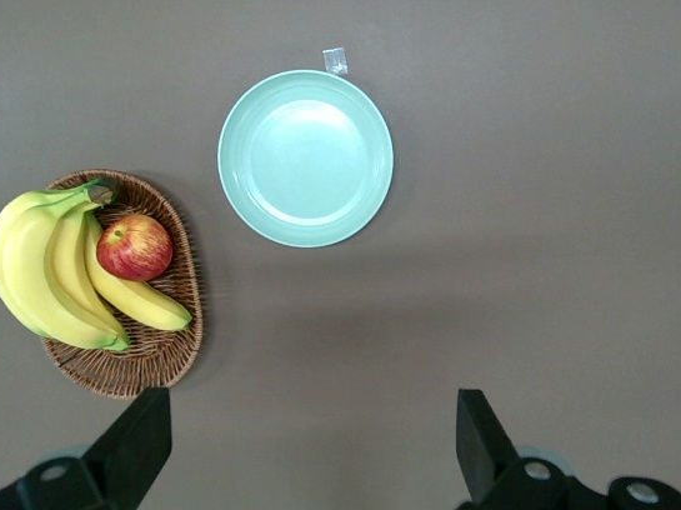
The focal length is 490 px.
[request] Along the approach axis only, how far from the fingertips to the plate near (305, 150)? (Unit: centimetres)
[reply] Approx. 40.2 centimetres.
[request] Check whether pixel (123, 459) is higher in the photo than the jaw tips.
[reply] No.
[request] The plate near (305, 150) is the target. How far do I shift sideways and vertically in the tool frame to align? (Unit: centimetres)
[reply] Left by 3.7 centimetres, then up by 10.2 centimetres.
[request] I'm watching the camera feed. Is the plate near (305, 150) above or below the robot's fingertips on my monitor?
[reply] Above.
